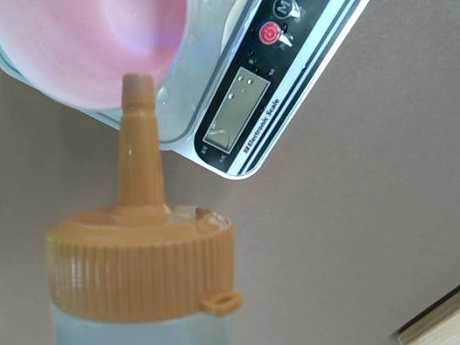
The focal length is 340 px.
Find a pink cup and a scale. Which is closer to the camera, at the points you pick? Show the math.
Pink cup: at (74, 47), depth ≈ 15.9 cm
Scale: at (253, 56), depth ≈ 20.4 cm
Comparison: 15.9 < 20.4
Answer: pink cup
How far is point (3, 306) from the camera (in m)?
0.431
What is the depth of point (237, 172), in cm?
24.6
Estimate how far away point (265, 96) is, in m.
0.215
